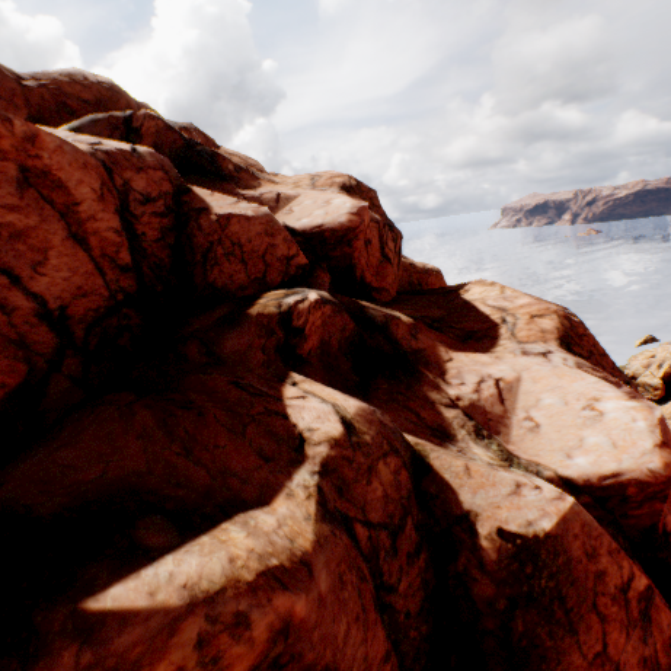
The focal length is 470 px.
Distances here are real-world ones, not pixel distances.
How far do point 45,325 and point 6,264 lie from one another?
217 centimetres

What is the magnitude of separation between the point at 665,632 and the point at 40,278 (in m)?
21.9

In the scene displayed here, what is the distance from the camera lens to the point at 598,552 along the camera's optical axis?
1311cm

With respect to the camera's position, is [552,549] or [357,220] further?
[357,220]

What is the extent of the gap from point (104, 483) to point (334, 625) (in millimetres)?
5061

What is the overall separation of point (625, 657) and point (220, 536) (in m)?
11.6

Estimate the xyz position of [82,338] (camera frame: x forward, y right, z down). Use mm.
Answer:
(15537, -8874, 98)

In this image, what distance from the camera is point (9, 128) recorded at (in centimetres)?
1376

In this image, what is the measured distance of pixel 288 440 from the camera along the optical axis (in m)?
11.6

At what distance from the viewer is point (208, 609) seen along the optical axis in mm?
6516

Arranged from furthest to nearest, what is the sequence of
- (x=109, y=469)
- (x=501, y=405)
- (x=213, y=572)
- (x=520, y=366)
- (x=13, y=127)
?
(x=520, y=366)
(x=501, y=405)
(x=13, y=127)
(x=109, y=469)
(x=213, y=572)

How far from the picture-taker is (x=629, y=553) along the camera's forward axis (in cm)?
1610

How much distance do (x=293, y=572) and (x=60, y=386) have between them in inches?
409

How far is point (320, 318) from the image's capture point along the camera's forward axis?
1701 centimetres

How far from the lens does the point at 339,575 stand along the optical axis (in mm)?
8974

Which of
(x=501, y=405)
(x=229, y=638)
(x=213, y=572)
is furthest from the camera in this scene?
(x=501, y=405)

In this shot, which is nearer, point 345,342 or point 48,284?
point 48,284

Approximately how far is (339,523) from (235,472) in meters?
2.53

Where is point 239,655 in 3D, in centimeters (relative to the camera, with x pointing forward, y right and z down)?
(674, -141, 461)

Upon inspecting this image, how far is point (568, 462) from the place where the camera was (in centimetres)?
1623

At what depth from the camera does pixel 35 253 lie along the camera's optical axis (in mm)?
14124

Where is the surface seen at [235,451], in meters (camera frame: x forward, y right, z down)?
(10.97, -2.42, 2.76)

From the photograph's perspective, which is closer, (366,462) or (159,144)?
(366,462)
